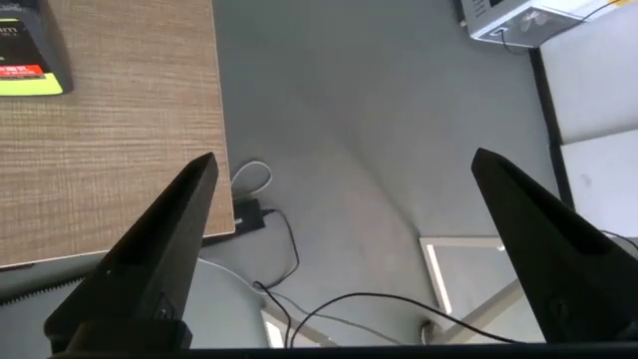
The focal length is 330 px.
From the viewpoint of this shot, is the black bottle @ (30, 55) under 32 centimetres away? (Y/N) Y
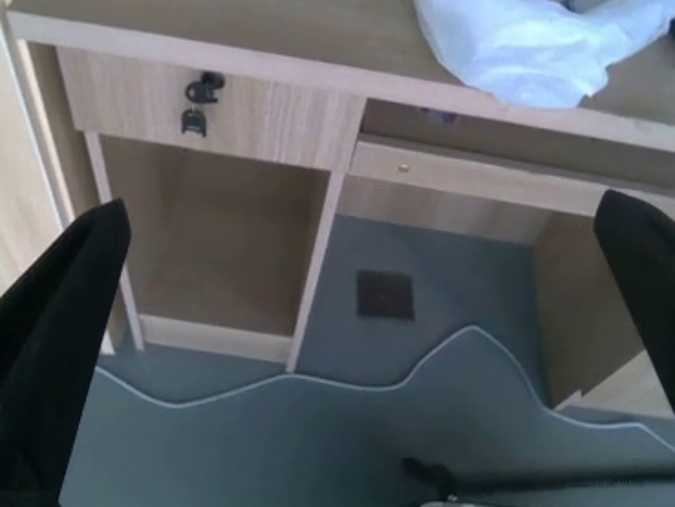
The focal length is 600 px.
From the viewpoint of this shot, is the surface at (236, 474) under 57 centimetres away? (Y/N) N
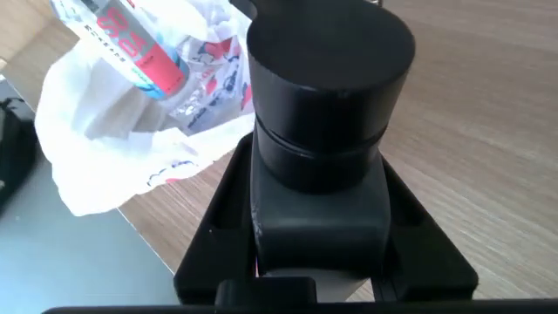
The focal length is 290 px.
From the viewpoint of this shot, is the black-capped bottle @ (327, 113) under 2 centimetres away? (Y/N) N
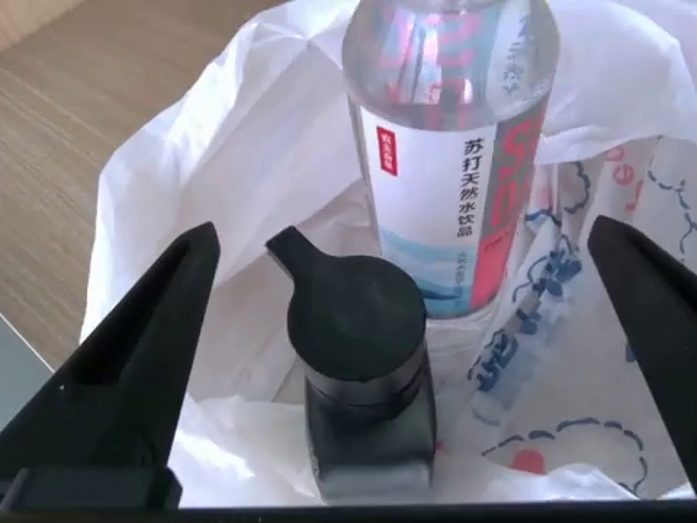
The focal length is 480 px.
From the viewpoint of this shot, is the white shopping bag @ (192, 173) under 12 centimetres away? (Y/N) N
